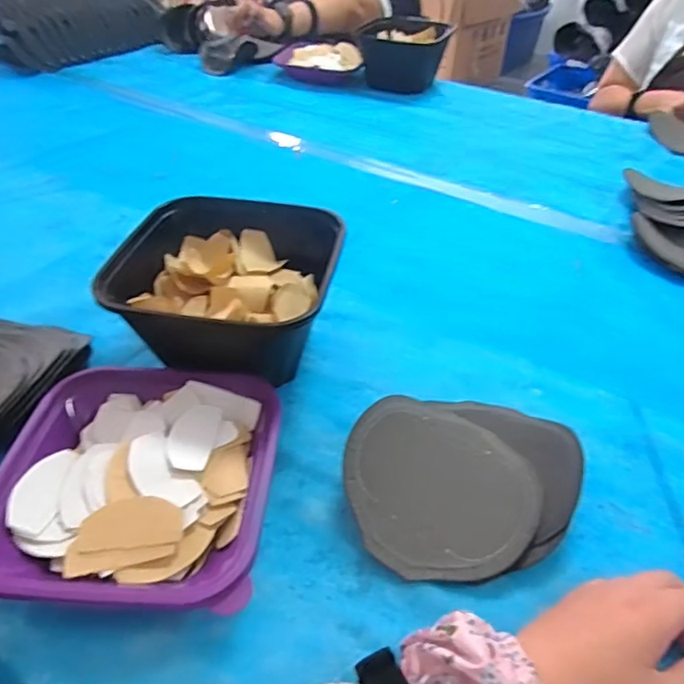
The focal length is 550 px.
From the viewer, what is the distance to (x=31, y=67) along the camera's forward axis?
1147 millimetres

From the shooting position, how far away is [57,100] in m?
1.075

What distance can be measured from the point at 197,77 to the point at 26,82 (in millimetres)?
348

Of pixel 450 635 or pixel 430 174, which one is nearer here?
pixel 450 635

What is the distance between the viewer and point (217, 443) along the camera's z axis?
1.340 feet

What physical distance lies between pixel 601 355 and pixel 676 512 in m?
0.168

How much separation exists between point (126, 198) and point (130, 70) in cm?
59.5

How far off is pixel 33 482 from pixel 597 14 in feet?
9.250

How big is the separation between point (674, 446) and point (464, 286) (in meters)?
0.259

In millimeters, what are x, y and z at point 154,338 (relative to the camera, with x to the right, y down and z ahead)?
(-157, -3, 462)

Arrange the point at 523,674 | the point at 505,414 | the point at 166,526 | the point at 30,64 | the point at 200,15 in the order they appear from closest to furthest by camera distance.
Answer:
the point at 523,674
the point at 166,526
the point at 505,414
the point at 30,64
the point at 200,15

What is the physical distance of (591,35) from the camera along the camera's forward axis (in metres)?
2.433

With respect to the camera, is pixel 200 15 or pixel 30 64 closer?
pixel 30 64

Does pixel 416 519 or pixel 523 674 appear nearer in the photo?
pixel 523 674

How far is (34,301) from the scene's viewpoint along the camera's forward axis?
598 mm

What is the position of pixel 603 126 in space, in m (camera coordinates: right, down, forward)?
(0.468, -0.385, 0.989)

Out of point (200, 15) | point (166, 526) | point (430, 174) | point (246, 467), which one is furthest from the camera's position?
point (200, 15)

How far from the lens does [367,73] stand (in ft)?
3.732

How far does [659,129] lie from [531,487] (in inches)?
32.64

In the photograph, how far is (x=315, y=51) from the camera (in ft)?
3.980

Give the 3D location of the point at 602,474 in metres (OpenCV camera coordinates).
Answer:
(0.204, 0.103, 0.432)

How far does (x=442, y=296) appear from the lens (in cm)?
60.3

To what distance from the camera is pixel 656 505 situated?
1.355ft
